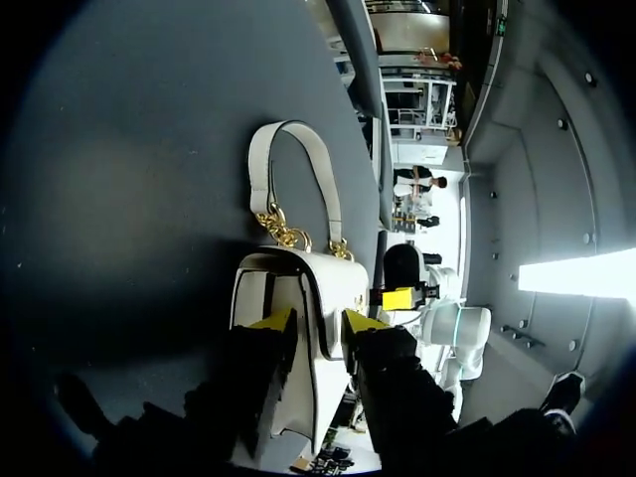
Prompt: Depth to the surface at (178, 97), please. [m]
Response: The surface at (178, 97) sits about 0.065 meters away.

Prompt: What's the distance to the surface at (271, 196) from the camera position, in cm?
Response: Maybe 12.5 centimeters.

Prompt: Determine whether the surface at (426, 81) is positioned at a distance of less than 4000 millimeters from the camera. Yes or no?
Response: yes

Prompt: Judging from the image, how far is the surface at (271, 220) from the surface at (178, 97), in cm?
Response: I'd say 9.1 centimeters.

